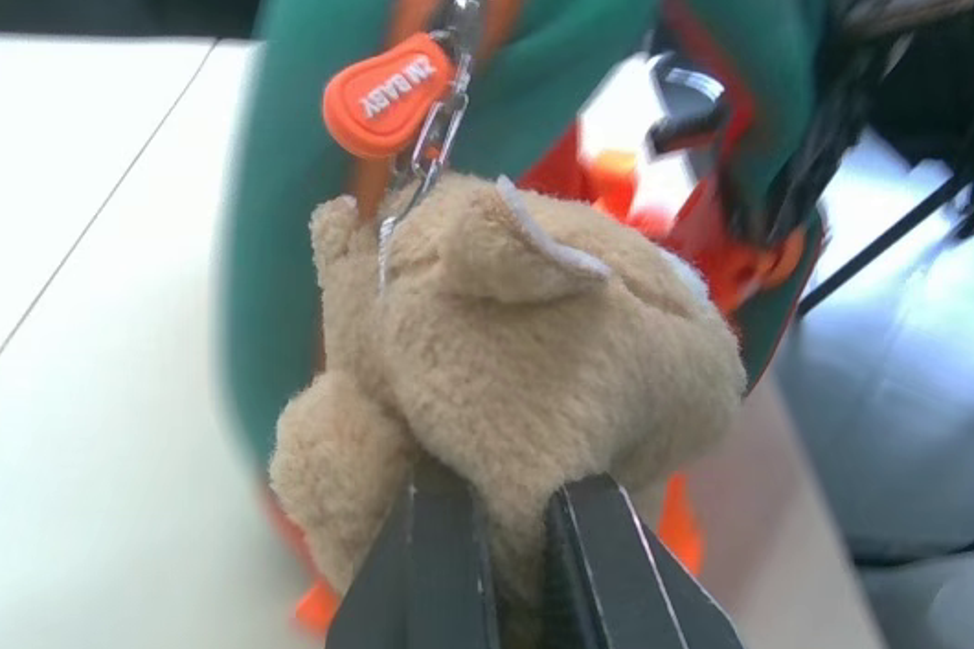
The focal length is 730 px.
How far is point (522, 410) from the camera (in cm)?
8.2
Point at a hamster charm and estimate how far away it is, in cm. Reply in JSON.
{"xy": [526, 359], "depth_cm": 8.4}
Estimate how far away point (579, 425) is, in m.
0.083
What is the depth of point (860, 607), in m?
0.300
